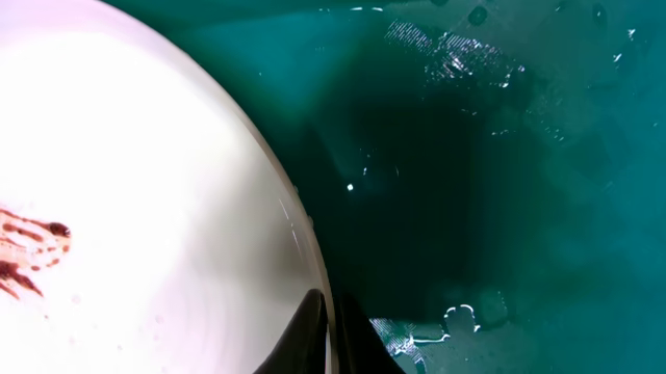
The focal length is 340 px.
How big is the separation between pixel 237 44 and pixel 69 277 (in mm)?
102

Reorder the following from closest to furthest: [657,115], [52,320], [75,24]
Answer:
[657,115]
[75,24]
[52,320]

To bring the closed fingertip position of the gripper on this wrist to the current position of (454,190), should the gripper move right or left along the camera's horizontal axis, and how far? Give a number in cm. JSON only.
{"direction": "right", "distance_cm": 3.2}

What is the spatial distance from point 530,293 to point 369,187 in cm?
5.0

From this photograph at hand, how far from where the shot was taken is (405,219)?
0.296 ft

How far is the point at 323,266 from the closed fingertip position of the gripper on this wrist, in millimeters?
12

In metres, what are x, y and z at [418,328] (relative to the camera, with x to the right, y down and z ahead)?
(0.025, 0.041, 0.096)

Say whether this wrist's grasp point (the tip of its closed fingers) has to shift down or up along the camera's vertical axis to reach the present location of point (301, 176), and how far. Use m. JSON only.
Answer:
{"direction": "up", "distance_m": 0.038}

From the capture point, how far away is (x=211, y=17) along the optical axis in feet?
0.299

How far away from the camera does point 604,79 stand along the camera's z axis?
0.073 m

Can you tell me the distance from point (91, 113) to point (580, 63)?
0.133 m

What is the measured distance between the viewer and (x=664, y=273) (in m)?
0.078

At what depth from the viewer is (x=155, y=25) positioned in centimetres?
9.7

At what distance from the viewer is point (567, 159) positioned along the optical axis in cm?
7.8

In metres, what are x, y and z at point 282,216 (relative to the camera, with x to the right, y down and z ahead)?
(-0.014, 0.009, 0.100)

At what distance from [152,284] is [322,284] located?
0.058 meters

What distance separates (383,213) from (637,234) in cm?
5.9

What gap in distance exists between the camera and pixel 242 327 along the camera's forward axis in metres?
0.109

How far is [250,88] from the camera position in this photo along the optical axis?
0.305ft

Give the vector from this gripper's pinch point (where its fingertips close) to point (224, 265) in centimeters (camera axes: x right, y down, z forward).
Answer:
(-3.3, -1.0, 1.1)

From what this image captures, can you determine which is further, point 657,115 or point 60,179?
point 60,179

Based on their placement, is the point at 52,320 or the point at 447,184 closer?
the point at 447,184

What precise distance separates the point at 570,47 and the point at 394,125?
4.1 centimetres

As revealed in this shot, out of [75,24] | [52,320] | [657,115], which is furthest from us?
[52,320]

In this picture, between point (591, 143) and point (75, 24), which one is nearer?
point (591, 143)

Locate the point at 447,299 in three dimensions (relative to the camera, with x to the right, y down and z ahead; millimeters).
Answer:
(32, 31, 92)

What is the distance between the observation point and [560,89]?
75mm
